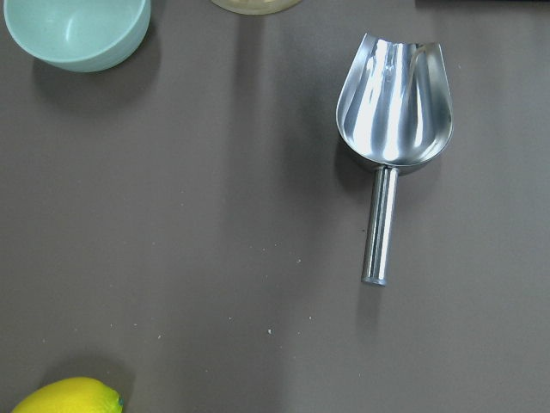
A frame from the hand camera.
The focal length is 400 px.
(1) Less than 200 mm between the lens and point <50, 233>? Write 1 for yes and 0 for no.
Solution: 0
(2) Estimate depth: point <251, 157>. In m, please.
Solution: 0.377 m
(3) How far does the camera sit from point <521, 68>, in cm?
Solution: 37.6 cm
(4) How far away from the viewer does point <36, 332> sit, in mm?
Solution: 360 mm
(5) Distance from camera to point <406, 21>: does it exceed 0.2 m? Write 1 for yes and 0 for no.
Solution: 1
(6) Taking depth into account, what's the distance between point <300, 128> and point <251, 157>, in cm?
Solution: 5.5 cm
